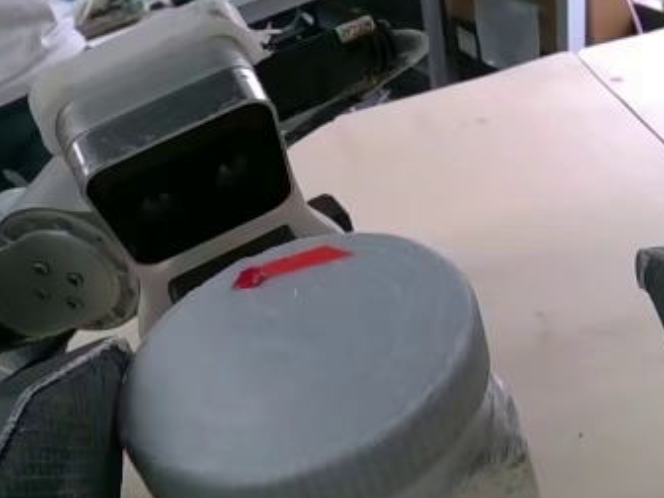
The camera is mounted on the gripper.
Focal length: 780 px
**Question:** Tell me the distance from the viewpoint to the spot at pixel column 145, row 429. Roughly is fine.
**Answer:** That's 89 millimetres.

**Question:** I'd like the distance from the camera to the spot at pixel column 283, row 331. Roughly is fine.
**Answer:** It's about 102 millimetres away.

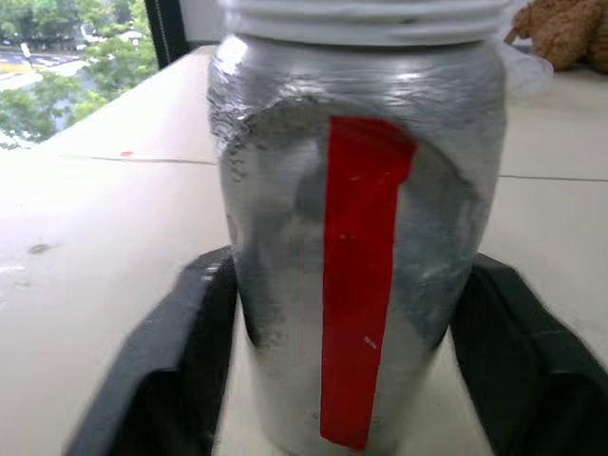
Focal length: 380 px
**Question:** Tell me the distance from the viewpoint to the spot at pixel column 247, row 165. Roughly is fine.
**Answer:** That's 62 millimetres.

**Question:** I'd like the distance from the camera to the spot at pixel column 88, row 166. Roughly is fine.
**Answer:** It's about 263 millimetres away.

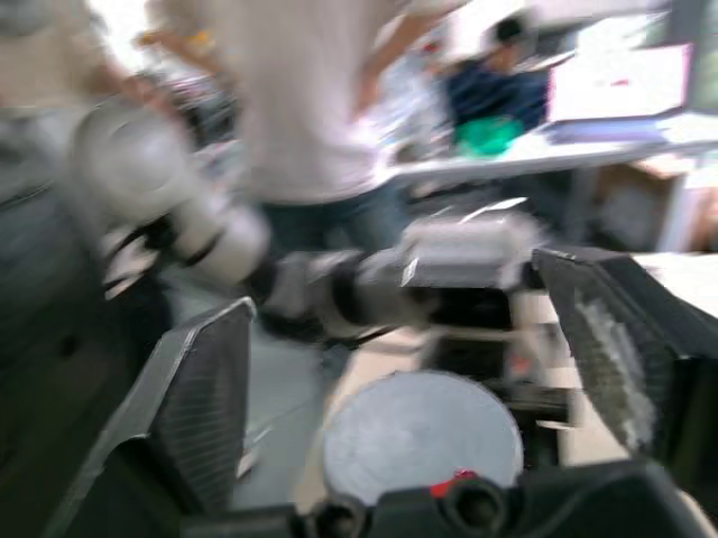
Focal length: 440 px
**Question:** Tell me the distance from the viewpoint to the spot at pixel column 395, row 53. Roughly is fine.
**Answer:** That's 987 millimetres.

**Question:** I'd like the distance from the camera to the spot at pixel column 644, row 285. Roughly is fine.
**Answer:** It's about 71 millimetres away.

